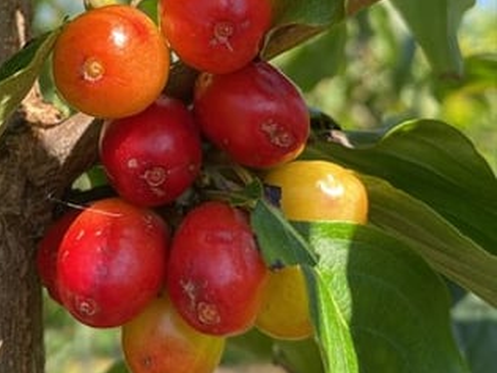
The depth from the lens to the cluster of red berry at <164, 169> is 26.9 cm.
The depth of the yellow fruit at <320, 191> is 27.3 cm.
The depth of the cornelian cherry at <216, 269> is 26.1 cm.
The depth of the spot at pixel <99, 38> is 26.1 cm.
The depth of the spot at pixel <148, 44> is 26.5 cm.
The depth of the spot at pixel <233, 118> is 26.9 cm.
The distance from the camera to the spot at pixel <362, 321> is 26.7 cm.
